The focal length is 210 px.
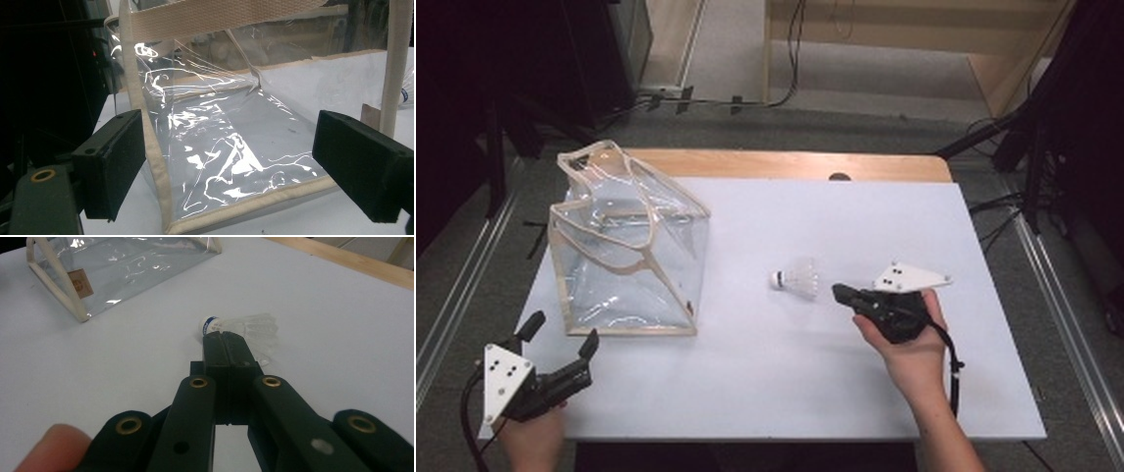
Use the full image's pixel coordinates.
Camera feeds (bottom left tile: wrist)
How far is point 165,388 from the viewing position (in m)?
0.205

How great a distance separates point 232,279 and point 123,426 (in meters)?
0.292

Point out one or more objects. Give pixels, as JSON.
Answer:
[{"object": "shuttlecock", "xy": [244, 327]}]

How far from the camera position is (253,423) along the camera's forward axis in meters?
0.079

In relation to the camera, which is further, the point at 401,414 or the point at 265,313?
the point at 265,313

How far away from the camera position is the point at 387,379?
0.201 meters

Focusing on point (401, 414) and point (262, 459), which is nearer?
point (262, 459)

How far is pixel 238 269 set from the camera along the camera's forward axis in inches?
13.09

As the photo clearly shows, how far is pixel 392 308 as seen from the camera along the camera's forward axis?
0.263 metres

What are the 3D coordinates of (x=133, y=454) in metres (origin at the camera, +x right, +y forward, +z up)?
(-0.018, 0.051, -0.024)

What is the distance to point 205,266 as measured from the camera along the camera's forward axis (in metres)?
0.340

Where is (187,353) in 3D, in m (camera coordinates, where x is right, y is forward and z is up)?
(-0.020, 0.230, 0.001)

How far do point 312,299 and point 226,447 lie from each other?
0.220 meters

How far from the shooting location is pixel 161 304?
28.5cm

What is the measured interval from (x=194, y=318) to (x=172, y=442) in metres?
0.223

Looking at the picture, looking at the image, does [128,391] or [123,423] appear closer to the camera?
[123,423]

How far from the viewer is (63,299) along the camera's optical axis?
0.929ft

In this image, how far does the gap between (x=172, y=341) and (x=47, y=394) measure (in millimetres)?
133
